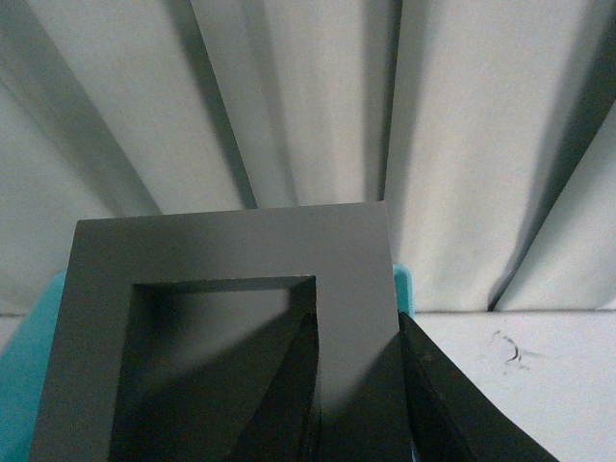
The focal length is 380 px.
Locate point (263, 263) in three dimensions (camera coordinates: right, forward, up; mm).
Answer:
(-11, 96, -7)

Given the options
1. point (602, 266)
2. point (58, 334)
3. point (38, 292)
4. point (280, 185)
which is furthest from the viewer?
point (38, 292)

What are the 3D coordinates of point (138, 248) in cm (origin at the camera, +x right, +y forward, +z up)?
(-4.4, 10.0, -0.3)

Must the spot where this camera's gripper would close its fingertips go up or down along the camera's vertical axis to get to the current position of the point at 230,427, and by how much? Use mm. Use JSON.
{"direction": "down", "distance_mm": 26}

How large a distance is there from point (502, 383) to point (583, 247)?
13.1cm

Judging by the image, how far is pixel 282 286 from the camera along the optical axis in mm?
102

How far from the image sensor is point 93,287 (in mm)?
97

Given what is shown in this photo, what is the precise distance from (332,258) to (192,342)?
45mm

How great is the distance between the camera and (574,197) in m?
0.237

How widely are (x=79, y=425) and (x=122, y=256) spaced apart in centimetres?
4.0

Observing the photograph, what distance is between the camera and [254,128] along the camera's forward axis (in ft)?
0.706

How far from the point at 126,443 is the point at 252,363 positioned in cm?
3.4

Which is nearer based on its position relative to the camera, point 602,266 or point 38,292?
point 602,266

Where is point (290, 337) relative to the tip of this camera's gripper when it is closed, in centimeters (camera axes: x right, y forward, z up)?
(-1.3, 0.1, -0.4)

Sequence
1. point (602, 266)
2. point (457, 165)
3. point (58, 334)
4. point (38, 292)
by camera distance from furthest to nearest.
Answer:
point (38, 292)
point (602, 266)
point (457, 165)
point (58, 334)

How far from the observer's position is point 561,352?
0.332 meters

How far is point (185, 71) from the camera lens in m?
0.204

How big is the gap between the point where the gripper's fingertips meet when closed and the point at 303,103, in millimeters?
126

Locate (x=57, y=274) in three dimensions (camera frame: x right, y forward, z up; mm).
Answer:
(-231, 348, -36)

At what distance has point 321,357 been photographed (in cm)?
8.7

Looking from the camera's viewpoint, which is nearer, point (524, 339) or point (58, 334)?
point (58, 334)

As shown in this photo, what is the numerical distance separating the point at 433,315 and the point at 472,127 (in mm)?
222

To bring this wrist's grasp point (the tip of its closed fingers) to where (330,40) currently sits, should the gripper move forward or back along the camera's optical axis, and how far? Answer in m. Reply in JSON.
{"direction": "forward", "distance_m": 0.069}

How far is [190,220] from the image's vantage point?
0.101 m

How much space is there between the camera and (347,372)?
0.280 ft

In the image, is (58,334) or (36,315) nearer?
(58,334)

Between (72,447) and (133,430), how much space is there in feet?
0.041
